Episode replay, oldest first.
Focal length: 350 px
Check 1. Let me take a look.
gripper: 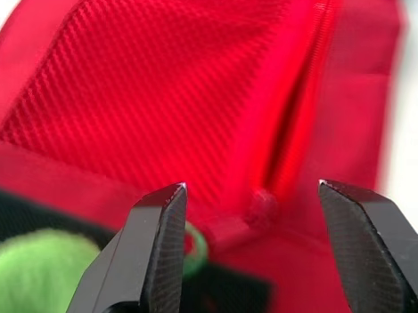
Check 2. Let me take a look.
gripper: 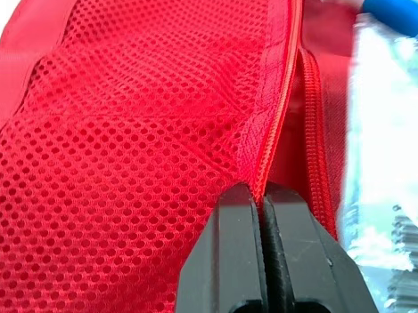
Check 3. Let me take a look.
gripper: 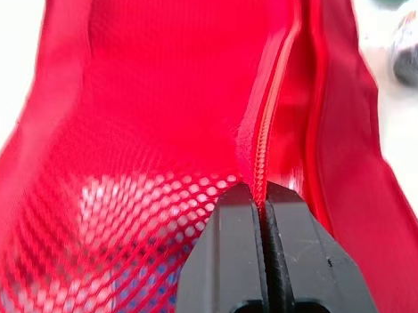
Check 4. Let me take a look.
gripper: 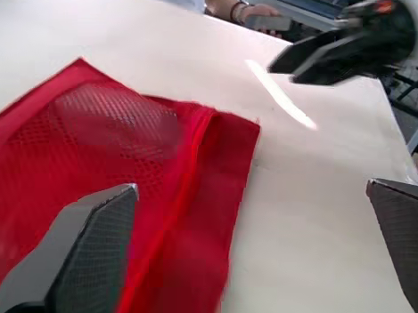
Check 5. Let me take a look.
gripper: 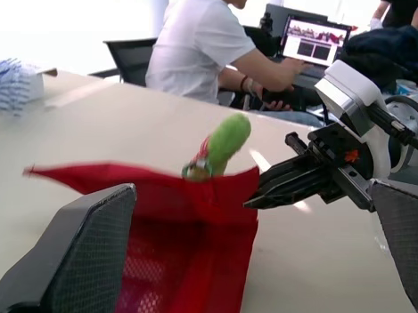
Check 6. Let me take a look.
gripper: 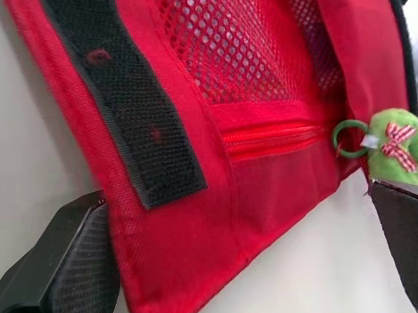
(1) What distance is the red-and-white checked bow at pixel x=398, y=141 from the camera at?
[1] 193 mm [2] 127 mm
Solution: [1] 193 mm
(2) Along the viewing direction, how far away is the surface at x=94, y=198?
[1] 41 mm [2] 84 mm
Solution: [2] 84 mm
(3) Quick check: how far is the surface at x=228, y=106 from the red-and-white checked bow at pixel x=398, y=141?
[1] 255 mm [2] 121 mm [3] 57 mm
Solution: [2] 121 mm
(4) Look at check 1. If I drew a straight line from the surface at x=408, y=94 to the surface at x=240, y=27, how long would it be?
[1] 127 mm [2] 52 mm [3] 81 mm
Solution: [3] 81 mm
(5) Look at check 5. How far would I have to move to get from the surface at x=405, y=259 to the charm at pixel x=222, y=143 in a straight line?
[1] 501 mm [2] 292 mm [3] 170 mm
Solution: [3] 170 mm
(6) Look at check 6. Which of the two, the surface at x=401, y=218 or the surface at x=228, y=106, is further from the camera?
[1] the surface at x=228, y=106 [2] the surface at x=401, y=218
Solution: [1] the surface at x=228, y=106
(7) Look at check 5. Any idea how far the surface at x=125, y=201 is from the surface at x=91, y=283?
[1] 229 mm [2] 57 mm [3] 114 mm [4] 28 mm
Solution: [4] 28 mm
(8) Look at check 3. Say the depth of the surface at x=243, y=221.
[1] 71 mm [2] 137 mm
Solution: [1] 71 mm
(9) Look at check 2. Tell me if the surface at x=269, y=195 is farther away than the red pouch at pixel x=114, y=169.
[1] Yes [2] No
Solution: [2] No
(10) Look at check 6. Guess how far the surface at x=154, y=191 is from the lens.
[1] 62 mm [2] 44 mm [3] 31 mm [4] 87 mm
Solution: [4] 87 mm
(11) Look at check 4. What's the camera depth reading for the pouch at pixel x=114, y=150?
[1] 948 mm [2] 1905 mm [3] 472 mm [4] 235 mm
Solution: [4] 235 mm
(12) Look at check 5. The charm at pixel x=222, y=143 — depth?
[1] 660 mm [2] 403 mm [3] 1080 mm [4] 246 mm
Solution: [4] 246 mm
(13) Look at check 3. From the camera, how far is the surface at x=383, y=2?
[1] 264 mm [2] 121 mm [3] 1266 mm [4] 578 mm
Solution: [1] 264 mm
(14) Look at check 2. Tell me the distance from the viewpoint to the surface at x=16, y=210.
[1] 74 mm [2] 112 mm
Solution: [2] 112 mm
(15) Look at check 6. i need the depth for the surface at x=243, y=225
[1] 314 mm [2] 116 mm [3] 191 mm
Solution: [2] 116 mm
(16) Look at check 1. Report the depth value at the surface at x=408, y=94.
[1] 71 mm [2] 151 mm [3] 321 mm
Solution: [2] 151 mm
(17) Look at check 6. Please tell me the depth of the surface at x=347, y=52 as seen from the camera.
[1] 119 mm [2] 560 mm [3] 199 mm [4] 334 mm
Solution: [3] 199 mm
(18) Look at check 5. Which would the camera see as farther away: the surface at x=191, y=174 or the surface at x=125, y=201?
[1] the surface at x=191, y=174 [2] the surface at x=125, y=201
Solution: [1] the surface at x=191, y=174
